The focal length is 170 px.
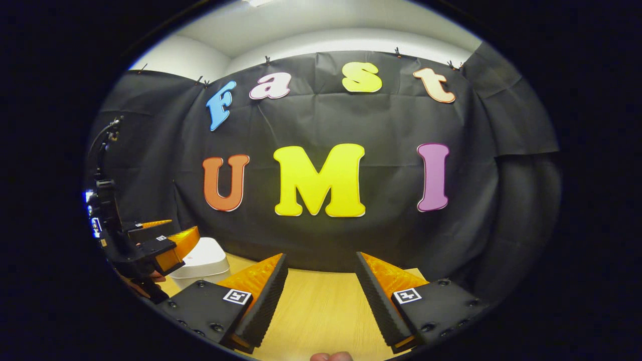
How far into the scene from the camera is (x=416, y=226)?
0.569m

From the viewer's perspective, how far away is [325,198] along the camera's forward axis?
619 millimetres

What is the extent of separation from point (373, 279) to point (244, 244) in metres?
0.782

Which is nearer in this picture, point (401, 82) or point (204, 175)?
point (401, 82)

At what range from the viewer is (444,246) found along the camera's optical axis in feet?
1.786

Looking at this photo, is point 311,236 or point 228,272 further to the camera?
point 311,236

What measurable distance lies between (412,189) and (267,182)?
59.1cm

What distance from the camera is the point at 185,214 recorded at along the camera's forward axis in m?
0.762

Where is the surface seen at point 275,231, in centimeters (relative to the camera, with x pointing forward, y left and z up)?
(66.2, 20.5, -23.3)

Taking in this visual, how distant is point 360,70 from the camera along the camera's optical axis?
61.0 cm

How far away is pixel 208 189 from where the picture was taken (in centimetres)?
71.9

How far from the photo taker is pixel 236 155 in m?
0.686

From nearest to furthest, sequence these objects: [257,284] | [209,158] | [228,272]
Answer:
1. [257,284]
2. [228,272]
3. [209,158]

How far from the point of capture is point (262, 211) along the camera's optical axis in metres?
0.659

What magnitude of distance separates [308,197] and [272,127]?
385mm

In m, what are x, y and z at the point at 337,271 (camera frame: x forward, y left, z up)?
(0.670, -0.076, -0.470)

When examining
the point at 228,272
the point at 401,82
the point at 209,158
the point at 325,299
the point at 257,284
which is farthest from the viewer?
the point at 209,158

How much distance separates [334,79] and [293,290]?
1101 millimetres

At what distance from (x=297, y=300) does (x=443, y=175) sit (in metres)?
0.812

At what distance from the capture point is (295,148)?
63.6 centimetres

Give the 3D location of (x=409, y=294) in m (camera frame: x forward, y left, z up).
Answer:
(0.061, -0.050, -0.071)

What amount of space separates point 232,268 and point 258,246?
21.6 cm

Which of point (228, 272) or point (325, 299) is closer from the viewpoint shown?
point (228, 272)
